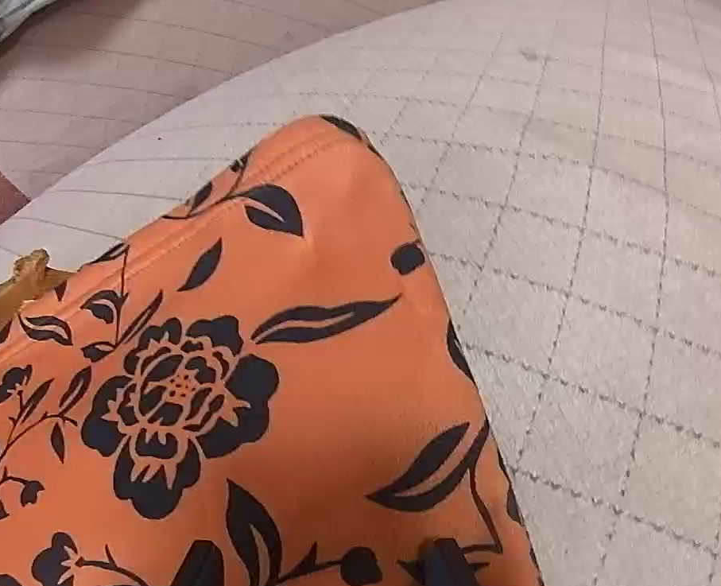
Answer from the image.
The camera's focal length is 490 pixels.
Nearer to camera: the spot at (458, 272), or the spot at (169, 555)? The spot at (169, 555).
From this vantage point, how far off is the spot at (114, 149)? Approx. 37.5 cm.
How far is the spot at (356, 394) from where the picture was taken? Approx. 13.7 cm.
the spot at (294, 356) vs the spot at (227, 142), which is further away The spot at (227, 142).
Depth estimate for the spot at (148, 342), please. Approx. 17.8 cm.
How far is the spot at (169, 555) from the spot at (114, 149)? Approx. 36.1 cm.
